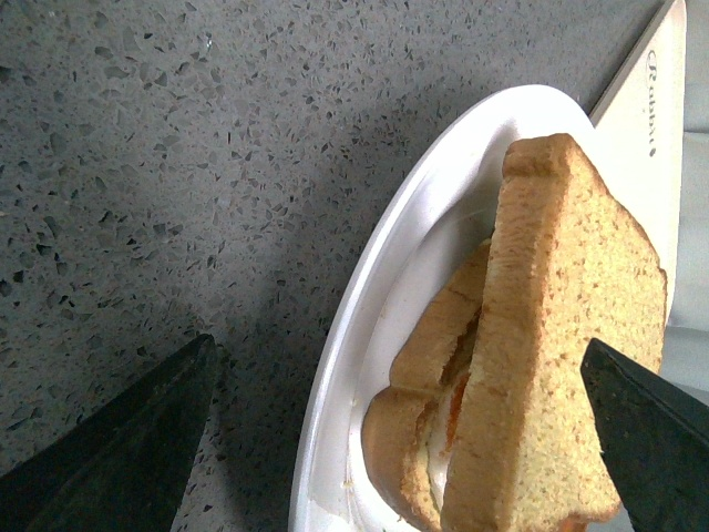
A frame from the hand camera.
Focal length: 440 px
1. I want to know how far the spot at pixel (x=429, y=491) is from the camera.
14.5 cm
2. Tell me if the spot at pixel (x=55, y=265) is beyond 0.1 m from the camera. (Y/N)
N
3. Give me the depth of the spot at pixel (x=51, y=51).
7.5 cm
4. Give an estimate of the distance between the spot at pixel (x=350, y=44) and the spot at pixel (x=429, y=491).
14.0 cm
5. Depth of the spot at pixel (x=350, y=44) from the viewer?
12.3 cm
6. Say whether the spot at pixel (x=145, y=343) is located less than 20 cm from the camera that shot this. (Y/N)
Y
